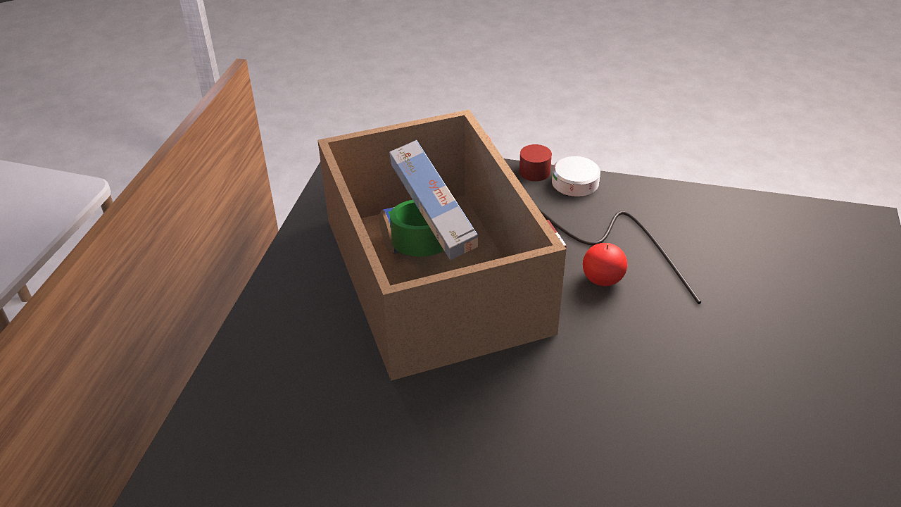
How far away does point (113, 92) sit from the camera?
314.7cm

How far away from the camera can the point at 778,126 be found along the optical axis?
2927 millimetres

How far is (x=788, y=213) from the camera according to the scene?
1.494 metres

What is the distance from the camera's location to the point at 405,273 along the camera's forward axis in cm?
138.6

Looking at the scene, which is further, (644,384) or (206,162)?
(206,162)

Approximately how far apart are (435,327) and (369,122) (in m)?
1.892

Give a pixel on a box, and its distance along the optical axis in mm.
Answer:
(433, 200), 1258 mm

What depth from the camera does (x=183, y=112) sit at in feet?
9.972

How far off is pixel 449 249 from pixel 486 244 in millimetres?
223

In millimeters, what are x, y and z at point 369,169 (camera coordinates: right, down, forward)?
(-135, -140, 1434)

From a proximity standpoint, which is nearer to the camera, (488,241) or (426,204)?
(426,204)

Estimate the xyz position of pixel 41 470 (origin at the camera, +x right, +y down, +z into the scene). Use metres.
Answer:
(-0.569, 0.302, 1.194)

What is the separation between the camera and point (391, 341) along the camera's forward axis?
1170mm

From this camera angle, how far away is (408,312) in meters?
1.146

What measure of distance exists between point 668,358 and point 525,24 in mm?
2514

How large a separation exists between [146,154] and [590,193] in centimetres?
182.9

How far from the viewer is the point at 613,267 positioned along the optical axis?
1.320 meters

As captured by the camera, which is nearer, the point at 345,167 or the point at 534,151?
the point at 345,167
